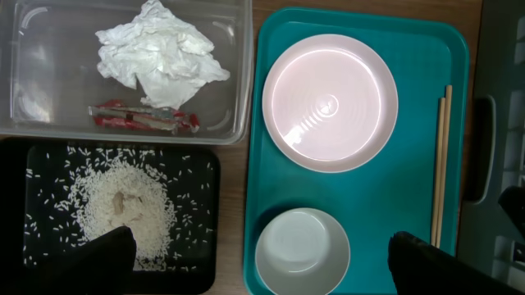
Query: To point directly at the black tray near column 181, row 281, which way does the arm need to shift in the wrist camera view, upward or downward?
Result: down
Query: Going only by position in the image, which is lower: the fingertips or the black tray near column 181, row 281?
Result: the black tray near column 181, row 281
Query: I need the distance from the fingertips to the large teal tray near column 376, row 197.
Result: 338 mm
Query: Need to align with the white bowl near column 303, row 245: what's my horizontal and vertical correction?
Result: right 58 mm; down 217 mm
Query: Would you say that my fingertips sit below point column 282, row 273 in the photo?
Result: no
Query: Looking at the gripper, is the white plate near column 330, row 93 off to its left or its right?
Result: right
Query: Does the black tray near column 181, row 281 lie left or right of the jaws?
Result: left
